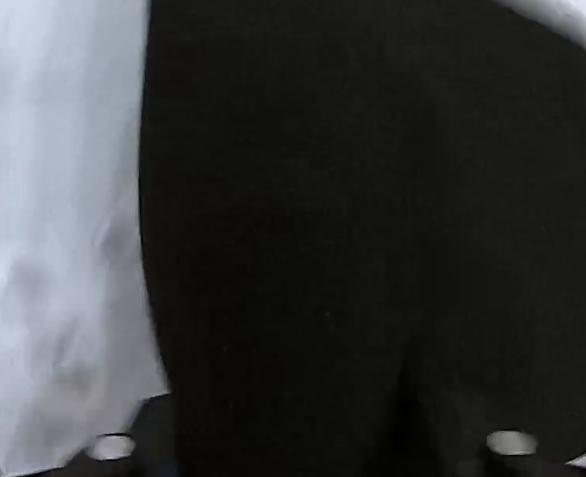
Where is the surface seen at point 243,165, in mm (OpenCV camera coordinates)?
(-13, -19, 122)

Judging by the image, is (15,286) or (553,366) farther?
(553,366)

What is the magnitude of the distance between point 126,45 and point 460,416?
6.07 inches

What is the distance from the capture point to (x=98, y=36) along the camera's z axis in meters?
0.151

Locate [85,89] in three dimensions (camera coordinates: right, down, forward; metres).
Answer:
(-0.069, -0.049, 0.144)

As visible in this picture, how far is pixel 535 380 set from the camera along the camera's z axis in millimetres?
150

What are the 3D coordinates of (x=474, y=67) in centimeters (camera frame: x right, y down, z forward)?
(7.5, -7.1, 18.2)

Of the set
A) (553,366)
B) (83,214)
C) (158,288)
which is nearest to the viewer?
(158,288)

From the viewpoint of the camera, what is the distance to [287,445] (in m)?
0.104

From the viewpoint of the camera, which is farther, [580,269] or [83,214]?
[580,269]

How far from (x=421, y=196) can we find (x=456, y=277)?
2.9 centimetres

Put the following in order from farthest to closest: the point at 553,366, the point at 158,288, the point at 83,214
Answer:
1. the point at 553,366
2. the point at 83,214
3. the point at 158,288

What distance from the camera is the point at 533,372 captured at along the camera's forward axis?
0.495ft

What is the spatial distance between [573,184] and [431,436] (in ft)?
0.500

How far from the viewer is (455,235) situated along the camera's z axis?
153mm

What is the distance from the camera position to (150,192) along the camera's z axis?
0.117 m

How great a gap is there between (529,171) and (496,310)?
63 mm

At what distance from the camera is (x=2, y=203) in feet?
0.407

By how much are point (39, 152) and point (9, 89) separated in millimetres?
26

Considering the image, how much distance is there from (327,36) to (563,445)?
169mm

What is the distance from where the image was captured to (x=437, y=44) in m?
0.176

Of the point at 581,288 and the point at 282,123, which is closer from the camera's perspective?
the point at 282,123

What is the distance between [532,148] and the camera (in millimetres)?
182
